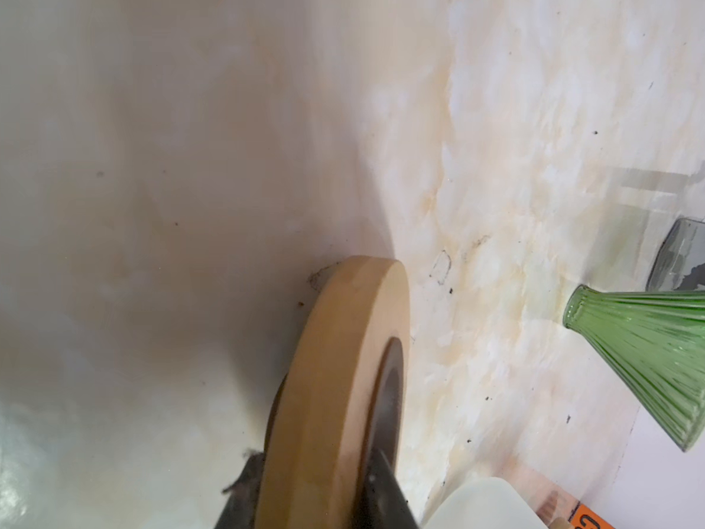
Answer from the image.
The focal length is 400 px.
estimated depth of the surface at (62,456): 8.7 cm
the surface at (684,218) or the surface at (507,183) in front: the surface at (507,183)
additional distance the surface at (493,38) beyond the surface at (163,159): 6.3 cm
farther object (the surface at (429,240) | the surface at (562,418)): the surface at (562,418)
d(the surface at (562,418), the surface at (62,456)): 39.3 cm
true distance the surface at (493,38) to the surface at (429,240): 7.0 cm
